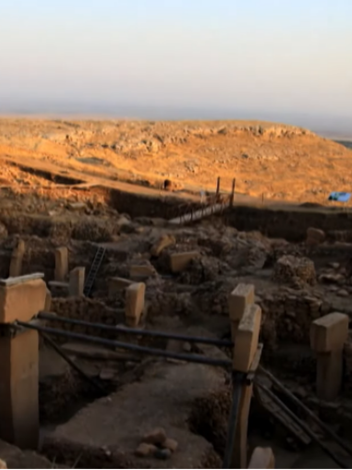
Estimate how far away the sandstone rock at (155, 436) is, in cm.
729.9
